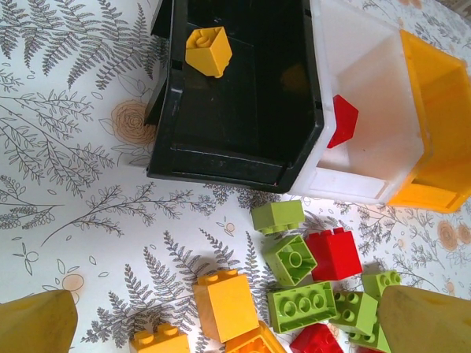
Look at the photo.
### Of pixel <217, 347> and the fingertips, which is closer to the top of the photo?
The fingertips.

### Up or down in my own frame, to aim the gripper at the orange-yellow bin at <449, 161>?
down

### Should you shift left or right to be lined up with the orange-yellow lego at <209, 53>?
left

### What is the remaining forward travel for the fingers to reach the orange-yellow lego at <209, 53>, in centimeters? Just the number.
21.9

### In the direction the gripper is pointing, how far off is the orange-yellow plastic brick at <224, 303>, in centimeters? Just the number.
8.6

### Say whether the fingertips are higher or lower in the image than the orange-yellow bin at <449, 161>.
Lower.

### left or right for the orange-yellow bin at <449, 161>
right

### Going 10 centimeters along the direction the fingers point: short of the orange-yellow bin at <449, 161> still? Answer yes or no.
Yes.

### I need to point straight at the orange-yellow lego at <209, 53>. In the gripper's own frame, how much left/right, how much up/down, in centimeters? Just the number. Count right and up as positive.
(-1.3, 6.3)

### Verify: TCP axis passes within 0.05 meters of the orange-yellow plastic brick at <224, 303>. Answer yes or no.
No.

